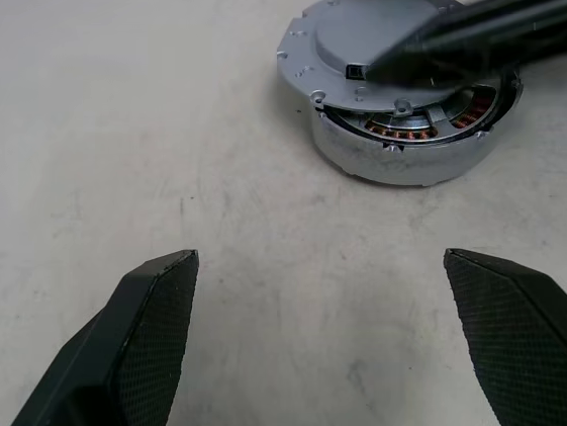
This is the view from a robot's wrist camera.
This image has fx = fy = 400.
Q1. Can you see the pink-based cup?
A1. No.

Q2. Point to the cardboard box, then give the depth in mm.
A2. I'd need a view that shows the cardboard box, and this one doesn't.

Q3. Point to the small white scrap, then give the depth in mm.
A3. I can't answer that: there isn't a small white scrap in the photo.

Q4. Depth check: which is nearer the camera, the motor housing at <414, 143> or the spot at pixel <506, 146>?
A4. The motor housing at <414, 143>.

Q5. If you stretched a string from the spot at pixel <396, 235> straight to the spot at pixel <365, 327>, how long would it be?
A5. 40 millimetres.

